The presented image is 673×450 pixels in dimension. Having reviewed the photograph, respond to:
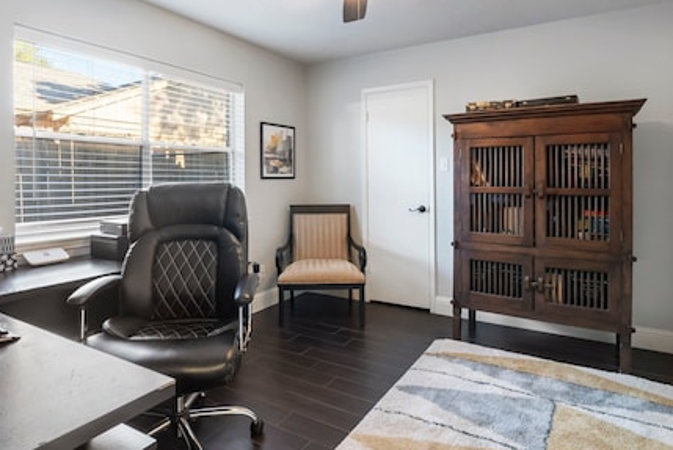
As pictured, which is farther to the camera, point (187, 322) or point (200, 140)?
point (200, 140)

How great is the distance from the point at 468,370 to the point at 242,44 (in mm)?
3158

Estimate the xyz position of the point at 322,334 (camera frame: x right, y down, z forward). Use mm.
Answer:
(-119, 852, 3475)

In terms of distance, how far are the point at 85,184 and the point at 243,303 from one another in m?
1.56

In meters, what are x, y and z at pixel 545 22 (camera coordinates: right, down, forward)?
(1.65, -1.61, 3.38)

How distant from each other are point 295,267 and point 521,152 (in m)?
2.08

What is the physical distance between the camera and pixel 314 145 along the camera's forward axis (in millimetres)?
4608

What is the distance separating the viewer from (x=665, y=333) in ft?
10.5

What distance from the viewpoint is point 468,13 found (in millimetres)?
3148

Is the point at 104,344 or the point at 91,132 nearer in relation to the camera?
the point at 104,344

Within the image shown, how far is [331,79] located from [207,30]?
1.44 meters

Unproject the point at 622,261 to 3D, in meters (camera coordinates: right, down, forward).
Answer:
(1.78, 0.21, 2.79)

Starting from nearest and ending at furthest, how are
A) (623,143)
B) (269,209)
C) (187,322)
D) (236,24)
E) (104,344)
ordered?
(104,344) → (187,322) → (623,143) → (236,24) → (269,209)

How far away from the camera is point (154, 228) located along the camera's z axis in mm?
2335

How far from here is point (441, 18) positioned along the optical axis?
10.6ft

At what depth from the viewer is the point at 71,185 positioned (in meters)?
2.69

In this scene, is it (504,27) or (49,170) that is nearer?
(49,170)

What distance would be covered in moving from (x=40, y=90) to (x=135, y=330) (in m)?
1.57

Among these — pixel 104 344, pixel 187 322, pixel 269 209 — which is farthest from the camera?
pixel 269 209

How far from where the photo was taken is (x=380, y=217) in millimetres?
4282

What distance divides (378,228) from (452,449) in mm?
2455

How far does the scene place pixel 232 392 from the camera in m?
2.55

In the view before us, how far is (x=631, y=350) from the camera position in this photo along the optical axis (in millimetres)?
3026
